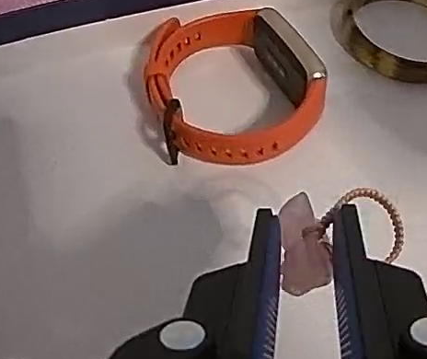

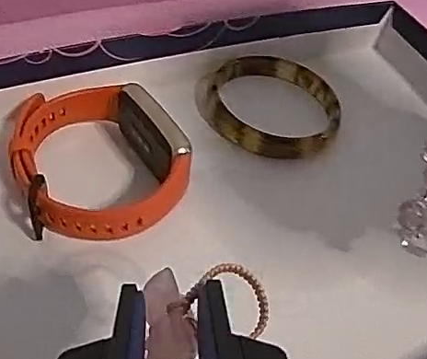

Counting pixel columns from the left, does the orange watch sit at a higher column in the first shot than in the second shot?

yes

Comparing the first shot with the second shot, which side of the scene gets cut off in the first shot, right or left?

right

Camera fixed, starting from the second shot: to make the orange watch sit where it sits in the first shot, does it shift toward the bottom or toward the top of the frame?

toward the top

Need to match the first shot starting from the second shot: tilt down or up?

down

